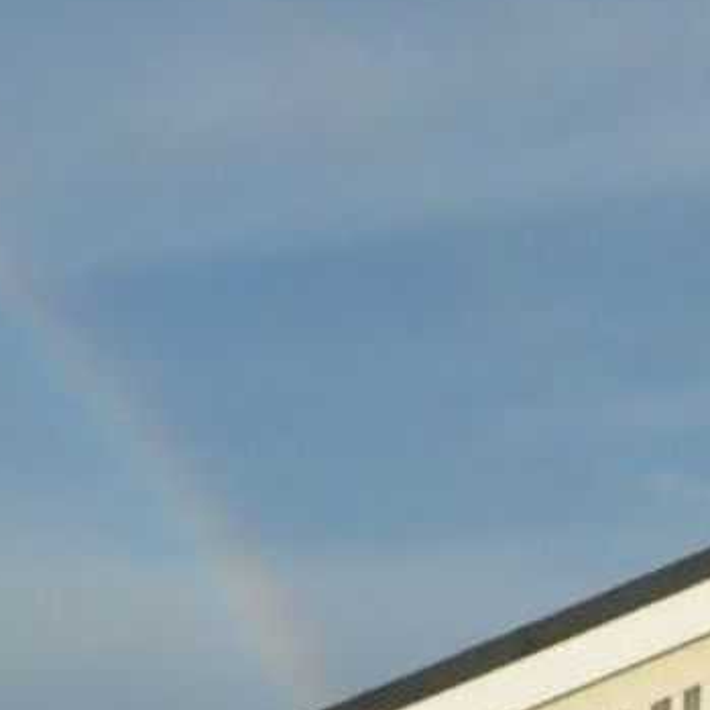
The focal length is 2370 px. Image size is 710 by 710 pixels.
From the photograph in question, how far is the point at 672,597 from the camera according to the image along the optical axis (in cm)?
1595

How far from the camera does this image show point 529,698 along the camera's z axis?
15.8 meters

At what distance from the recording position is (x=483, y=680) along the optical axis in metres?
15.6

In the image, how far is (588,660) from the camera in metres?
15.8

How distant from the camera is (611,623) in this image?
1582 cm

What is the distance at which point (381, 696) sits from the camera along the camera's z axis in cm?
1560

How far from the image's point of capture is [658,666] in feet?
54.3

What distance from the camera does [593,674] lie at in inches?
623
